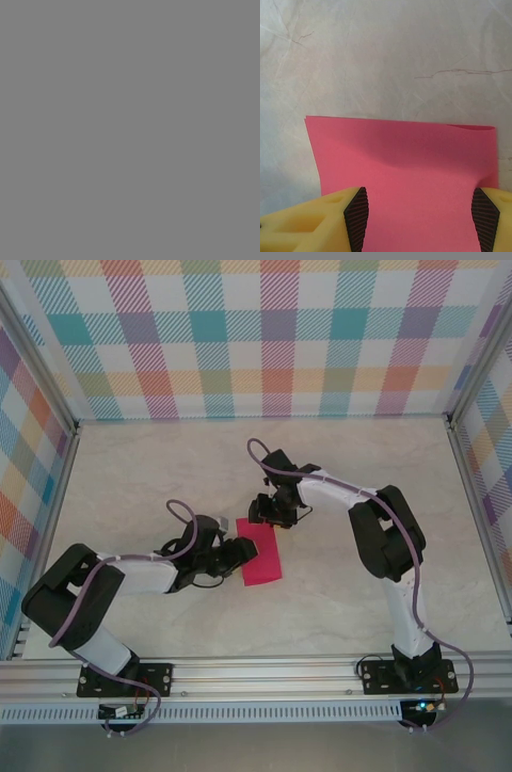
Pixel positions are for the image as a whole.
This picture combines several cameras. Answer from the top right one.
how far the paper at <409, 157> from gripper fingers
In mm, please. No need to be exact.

17 mm

